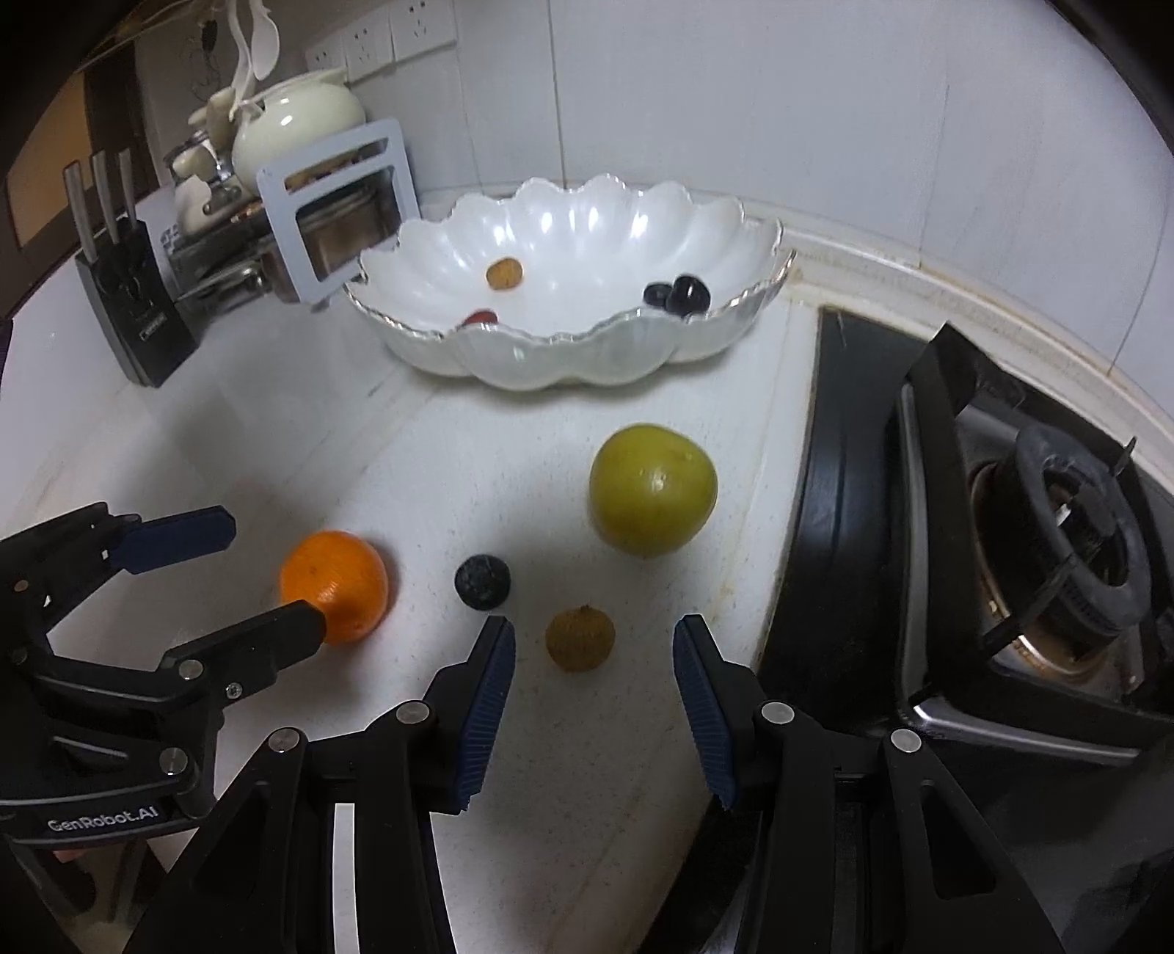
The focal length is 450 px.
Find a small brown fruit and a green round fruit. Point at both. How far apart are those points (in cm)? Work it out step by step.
Small brown fruit: pixel (580, 637), depth ≈ 14.3 cm
Green round fruit: pixel (654, 490), depth ≈ 15.0 cm
Gap in the image plane ≈ 5.4 cm
Depth gap = 15.0 - 14.3 = 0.7 cm
Straight-line distance = √(gap in the image plane² + depth gap²) = √(5.4² + 0.7²) = 5.4 cm
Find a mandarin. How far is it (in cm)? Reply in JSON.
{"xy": [334, 585], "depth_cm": 14.2}
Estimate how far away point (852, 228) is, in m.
0.284
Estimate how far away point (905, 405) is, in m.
0.213
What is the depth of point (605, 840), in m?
0.115
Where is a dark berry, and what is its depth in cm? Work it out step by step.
Location: (481, 580)
Opposite edges: (476, 609), (490, 555)
Apparent size = √((490 - 476)² + (609 - 555)²) = 56 px
Physical size ≈ 2.1 cm
Distance = focal length · physical size / apparent size = 450 · 2.1 / 56 = 16.9 cm
